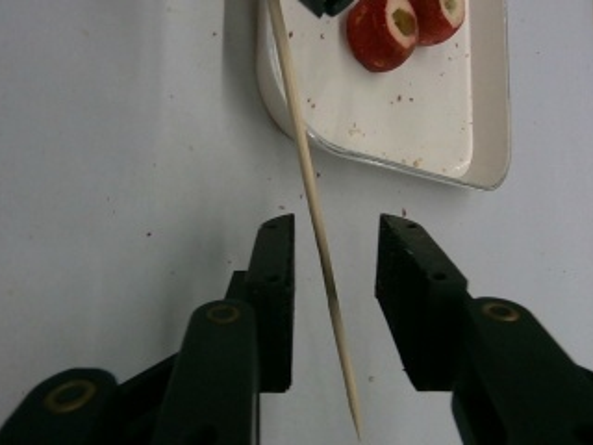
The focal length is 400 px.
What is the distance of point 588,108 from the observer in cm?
34.3

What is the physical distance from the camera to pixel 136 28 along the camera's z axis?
110mm

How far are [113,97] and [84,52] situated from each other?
0.012 meters

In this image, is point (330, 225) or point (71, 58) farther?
point (330, 225)

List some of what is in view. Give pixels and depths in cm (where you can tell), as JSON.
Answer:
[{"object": "skewer", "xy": [314, 197]}, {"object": "tray", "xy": [490, 139], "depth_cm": 20.7}]

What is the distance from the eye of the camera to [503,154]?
203mm

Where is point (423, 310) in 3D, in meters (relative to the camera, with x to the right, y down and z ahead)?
(0.023, 0.016, 0.072)

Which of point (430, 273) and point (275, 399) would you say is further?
point (275, 399)

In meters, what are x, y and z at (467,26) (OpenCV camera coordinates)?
(0.094, -0.107, 0.218)

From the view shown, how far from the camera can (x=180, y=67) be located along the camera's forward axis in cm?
11.7

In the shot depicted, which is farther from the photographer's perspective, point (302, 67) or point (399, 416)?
point (399, 416)

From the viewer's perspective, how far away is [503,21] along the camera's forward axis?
21.1 centimetres

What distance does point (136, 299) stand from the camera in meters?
0.105

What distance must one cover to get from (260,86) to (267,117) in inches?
0.43

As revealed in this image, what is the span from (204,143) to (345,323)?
8.2 cm

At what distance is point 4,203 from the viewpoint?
0.090 meters

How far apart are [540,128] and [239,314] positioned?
288 millimetres

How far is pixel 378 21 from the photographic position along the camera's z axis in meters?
0.145
